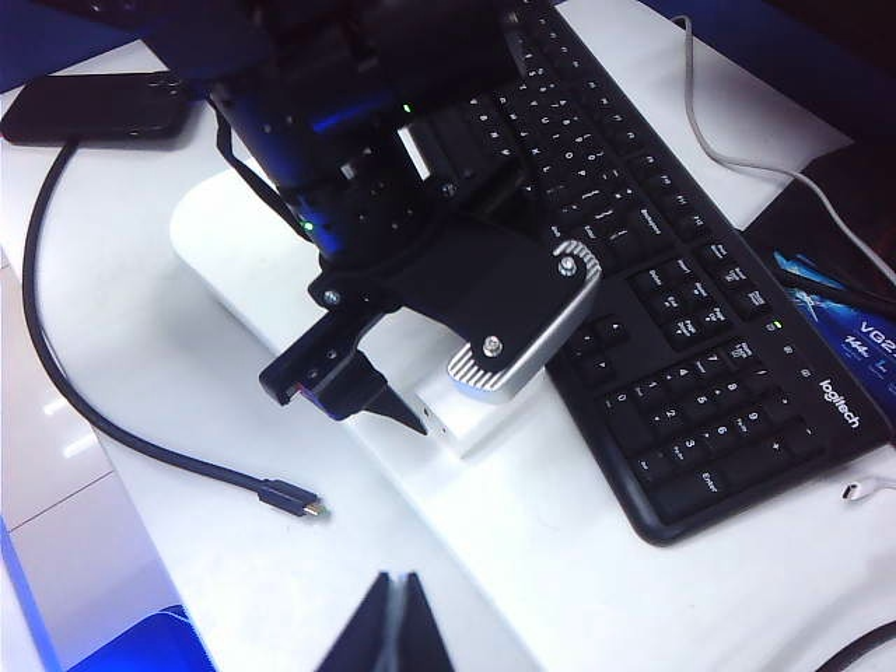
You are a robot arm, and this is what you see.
Is the keyboard at (707, 398) left or right of the gripper, and by how much? Measure in inches. Number only. Count right as positive. Answer: +5.7
please estimate depth for the keyboard at (707, 398)
Measure in inches. Number only. Answer: 14.0
